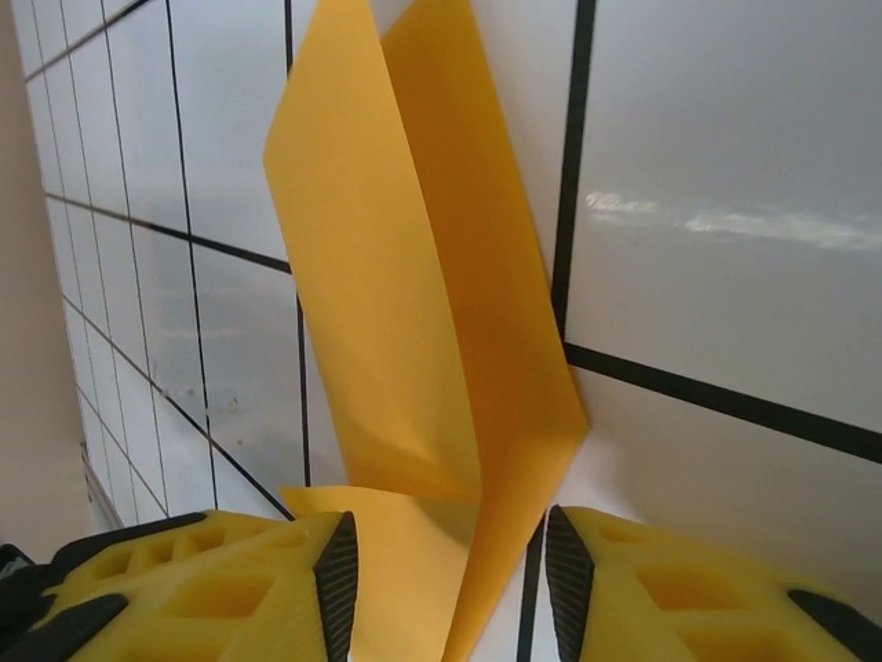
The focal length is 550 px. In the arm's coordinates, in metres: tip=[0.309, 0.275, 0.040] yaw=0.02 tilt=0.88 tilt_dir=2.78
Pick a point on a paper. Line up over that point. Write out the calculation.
Paper: at (483, 385)
Going straight down, the gripper lands at: (540, 494)
Gap right in the picture ~ -0.014 m
Gap up in the picture ~ 0.020 m
Picture right, in the arm's axes = (cos(yaw), sin(yaw)) = (cos(0.02), sin(0.02)) = (1.000, 0.020)
Picture up, in the arm's axes = (-sin(yaw), cos(yaw)) = (-0.020, 1.000)
Move = gap right * picture right + gap up * picture up = -0.014 * (1.000, 0.020) + 0.020 * (-0.020, 1.000) = (-0.014, 0.020) m
Target = tip + move = (0.309, 0.275) + (-0.014, 0.020) = (0.295, 0.295) m
Length of the move = sqrt((-0.014)**2 + 0.020**2) = 0.024 m
Lined up already (within 0.02 m)? 0.024 >= 0.02, so no
